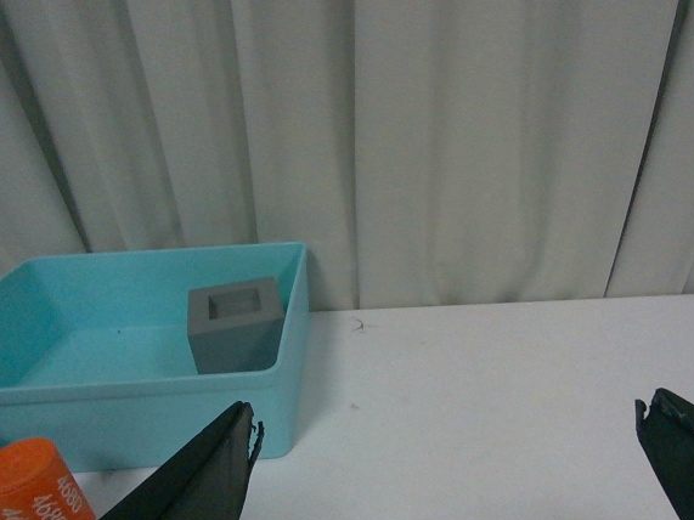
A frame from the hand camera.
In a selfie-style mirrored version of this photo, is the orange cylinder at column 44, row 507 on the left side?
no
After a horizontal flip of this photo, the orange cylinder at column 44, row 507 would be on which side of the gripper: left or right?
right
Would the NumPy slice img[:, img.shape[1] // 2:] include the part of the box at column 136, row 416?
no
Panning which way, left or right, would be a mistake if you want the box at column 136, row 416 centred in the shot?
right
